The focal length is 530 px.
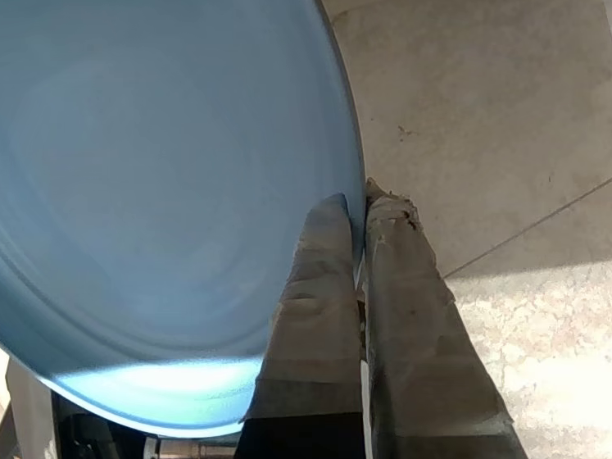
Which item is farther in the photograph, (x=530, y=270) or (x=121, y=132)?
(x=530, y=270)

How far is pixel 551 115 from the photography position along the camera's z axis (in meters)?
0.582

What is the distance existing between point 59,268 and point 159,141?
3.05 inches

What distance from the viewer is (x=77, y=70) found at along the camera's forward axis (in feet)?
0.598

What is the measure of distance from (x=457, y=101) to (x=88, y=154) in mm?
497

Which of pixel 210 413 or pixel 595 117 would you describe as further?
pixel 595 117

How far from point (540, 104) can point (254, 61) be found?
0.520 metres

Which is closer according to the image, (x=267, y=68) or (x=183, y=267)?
(x=267, y=68)

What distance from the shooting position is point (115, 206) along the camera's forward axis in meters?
0.201

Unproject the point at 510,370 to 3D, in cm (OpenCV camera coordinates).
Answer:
(26.7, 18.5, 68.7)

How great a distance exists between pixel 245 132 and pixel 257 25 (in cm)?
3.3

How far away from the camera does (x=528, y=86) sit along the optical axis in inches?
22.85

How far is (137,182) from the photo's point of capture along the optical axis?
19.3cm

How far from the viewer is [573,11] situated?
0.546 meters

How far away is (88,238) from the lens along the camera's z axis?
8.33 inches

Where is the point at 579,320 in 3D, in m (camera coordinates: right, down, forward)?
(0.335, 0.112, 0.642)

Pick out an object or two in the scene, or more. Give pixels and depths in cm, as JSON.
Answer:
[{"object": "dish", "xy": [99, 169], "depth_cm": 19.7}]

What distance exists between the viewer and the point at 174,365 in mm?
209
